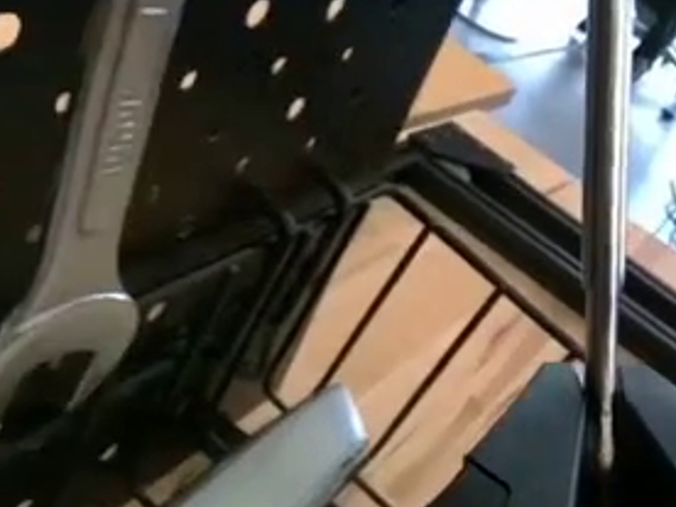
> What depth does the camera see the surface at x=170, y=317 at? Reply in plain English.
The camera sees the surface at x=170, y=317 at a depth of 196 millimeters.
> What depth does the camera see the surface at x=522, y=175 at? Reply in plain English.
The camera sees the surface at x=522, y=175 at a depth of 591 millimeters.
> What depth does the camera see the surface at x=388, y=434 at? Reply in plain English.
The camera sees the surface at x=388, y=434 at a depth of 345 millimeters.
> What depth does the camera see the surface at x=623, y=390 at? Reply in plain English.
The camera sees the surface at x=623, y=390 at a depth of 88 millimeters.
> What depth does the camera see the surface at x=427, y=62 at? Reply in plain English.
The camera sees the surface at x=427, y=62 at a depth of 229 millimeters.
